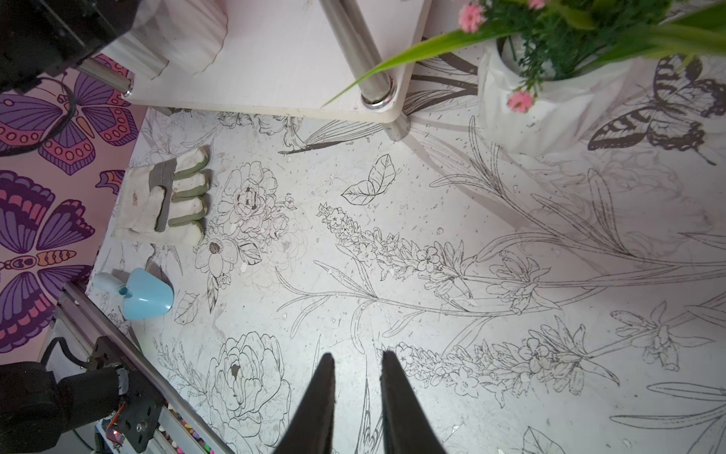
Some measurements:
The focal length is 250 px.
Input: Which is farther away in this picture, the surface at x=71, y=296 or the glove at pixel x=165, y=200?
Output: the surface at x=71, y=296
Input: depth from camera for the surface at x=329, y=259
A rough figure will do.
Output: approx. 0.28 m
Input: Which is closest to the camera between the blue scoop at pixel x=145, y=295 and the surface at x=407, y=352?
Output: the surface at x=407, y=352
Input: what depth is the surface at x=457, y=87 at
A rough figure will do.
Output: approx. 0.25 m
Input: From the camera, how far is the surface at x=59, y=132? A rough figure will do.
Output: approx. 0.49 m
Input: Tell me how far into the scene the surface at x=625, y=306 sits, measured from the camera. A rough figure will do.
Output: approx. 0.17 m
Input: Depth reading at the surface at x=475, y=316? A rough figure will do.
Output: approx. 0.21 m
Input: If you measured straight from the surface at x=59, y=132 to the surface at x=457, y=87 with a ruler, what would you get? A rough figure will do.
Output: approx. 0.71 m
